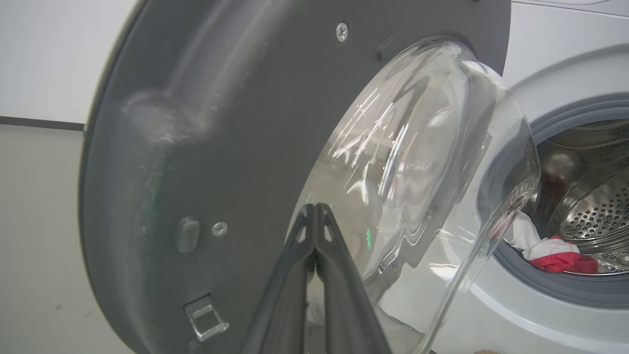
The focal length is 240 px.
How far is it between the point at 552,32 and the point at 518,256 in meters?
0.373

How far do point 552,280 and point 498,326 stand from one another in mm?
140

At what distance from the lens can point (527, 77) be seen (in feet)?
1.105

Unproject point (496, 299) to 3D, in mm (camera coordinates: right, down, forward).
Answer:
(360, 218, 462)

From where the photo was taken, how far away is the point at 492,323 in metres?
0.475

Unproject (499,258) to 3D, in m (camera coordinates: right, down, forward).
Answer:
(0.355, 0.132, 0.450)

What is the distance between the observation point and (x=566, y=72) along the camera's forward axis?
318mm

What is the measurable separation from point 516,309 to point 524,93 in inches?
15.62

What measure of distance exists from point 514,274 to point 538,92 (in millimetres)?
326

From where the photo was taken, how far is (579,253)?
421mm

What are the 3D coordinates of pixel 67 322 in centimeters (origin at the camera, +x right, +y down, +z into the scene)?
(-50.4, 26.9, 45.5)

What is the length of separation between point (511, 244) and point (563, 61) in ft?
1.069

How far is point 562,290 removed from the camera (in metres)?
0.401

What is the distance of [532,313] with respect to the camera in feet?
1.419

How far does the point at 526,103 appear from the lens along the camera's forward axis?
1.154ft

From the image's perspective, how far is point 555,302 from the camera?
0.411 metres

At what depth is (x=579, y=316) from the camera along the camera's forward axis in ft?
1.288
